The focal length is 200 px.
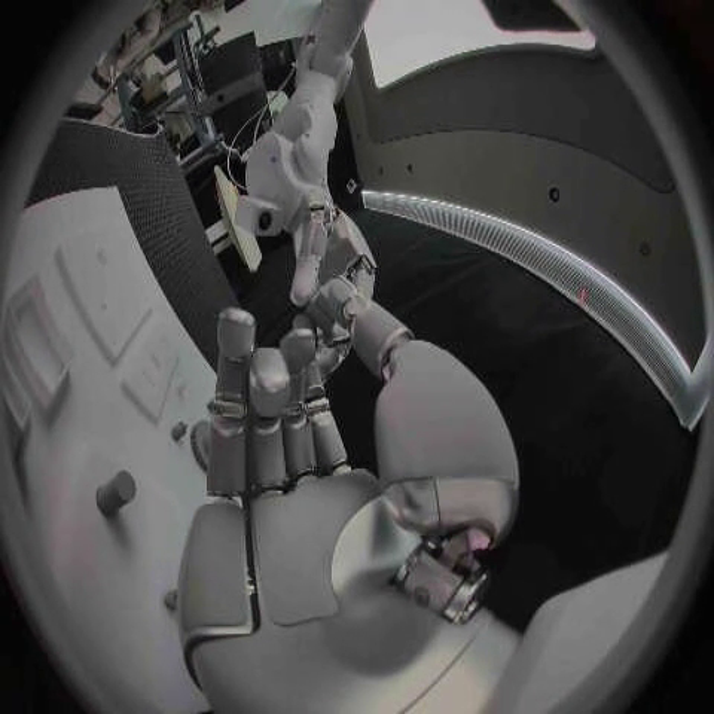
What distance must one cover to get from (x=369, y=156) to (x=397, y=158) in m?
0.468

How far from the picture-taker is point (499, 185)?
91.9cm

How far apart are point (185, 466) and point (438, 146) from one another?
1.920 metres

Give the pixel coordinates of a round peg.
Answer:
[115,493]

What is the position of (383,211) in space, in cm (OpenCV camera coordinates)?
(35.0, -134.4, 208.9)

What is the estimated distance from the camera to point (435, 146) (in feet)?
3.826

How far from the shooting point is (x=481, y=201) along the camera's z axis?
1106mm

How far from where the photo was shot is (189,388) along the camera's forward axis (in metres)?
0.233

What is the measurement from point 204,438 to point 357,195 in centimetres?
276.8

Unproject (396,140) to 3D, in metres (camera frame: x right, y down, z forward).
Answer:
(0.405, -1.613, 1.429)

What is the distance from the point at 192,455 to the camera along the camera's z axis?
189 millimetres

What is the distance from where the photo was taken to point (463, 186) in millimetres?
1168

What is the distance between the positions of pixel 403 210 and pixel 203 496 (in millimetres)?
2208

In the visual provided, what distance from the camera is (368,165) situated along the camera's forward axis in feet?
6.357

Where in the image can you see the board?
(89,387)

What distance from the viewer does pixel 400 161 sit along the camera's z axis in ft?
5.047
